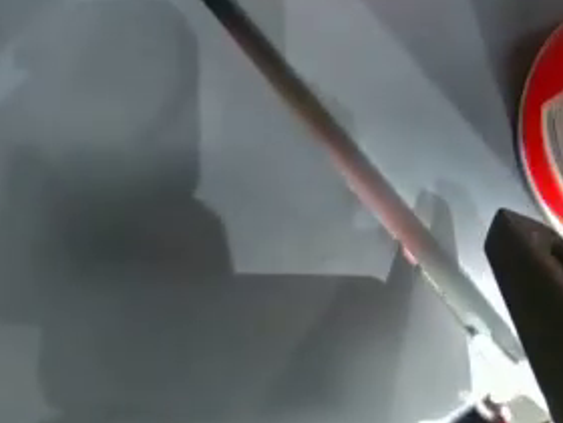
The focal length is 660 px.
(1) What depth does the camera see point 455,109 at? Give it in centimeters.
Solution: 16.5 centimeters
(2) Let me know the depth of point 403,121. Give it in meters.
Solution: 0.164 meters
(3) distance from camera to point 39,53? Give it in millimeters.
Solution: 161 millimeters
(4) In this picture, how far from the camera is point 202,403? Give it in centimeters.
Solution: 15.2 centimeters
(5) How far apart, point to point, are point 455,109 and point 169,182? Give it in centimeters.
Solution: 7.0 centimeters
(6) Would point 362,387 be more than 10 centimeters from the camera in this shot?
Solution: yes
